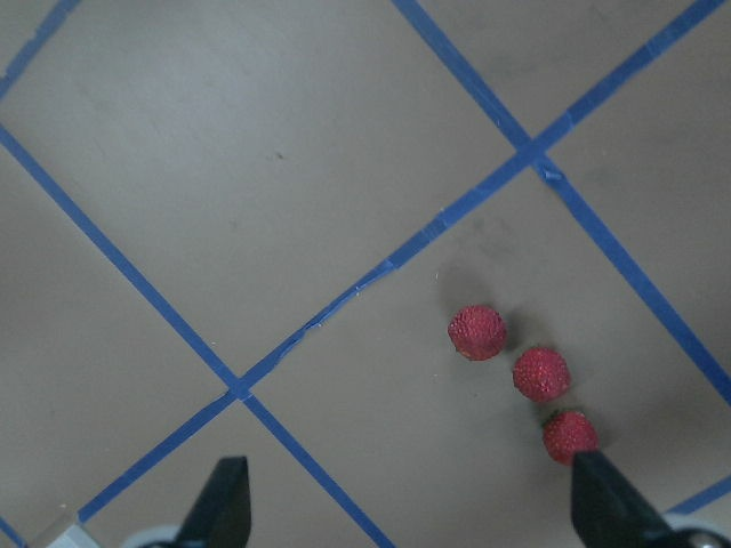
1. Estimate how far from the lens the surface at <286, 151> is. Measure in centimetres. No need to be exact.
about 31 centimetres
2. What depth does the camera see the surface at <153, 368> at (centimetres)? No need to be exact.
about 36 centimetres
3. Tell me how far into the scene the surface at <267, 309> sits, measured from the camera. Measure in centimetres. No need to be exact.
about 34 centimetres
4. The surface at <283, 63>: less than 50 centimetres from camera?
yes
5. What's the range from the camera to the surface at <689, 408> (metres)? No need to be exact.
about 0.32 metres
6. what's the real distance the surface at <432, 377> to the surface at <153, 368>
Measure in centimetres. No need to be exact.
about 19 centimetres
